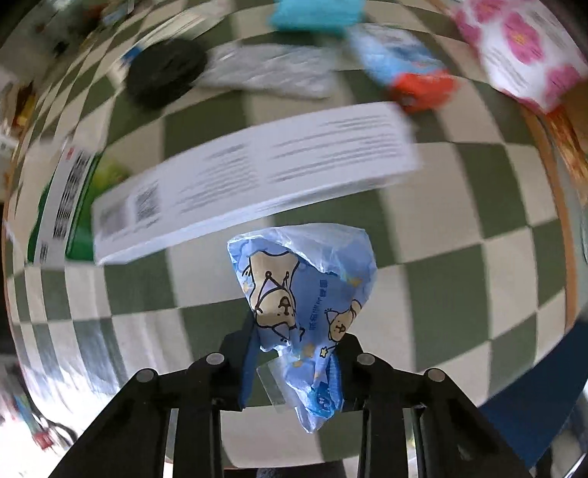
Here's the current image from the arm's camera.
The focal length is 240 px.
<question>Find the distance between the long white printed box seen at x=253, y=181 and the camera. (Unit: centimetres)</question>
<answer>11.7 centimetres.</answer>
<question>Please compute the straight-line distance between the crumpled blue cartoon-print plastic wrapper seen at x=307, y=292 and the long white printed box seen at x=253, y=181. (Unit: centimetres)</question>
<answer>6.2 centimetres.</answer>
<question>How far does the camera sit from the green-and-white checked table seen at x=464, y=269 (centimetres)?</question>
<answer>13.4 centimetres.</answer>
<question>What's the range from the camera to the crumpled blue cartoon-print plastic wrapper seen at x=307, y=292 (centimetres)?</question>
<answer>9.3 centimetres.</answer>
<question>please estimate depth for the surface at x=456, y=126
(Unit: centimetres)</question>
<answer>14.5 centimetres.</answer>
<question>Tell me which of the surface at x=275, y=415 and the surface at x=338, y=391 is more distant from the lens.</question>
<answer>The surface at x=275, y=415.</answer>
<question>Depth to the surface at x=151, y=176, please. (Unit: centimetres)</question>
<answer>12.1 centimetres.</answer>
